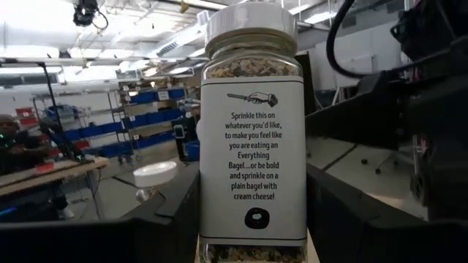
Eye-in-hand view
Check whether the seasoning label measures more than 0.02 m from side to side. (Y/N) Y
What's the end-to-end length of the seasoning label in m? 0.063 m
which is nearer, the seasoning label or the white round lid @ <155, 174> The seasoning label
